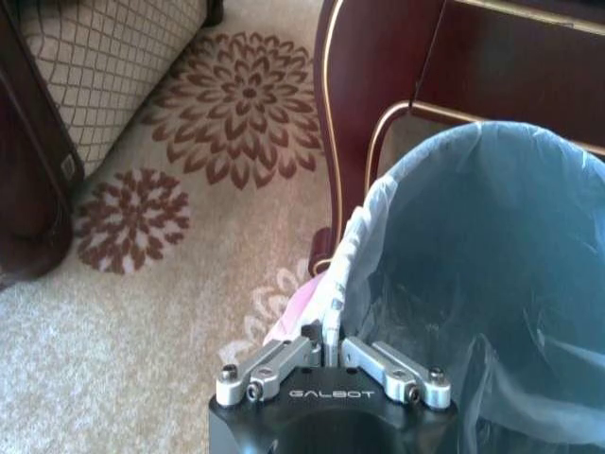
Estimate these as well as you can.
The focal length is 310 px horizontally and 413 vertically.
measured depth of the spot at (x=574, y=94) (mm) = 314
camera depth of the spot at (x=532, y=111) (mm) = 334
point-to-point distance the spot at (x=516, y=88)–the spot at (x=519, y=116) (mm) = 28
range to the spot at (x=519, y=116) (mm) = 340
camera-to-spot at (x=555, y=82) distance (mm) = 312
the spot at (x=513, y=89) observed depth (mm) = 326
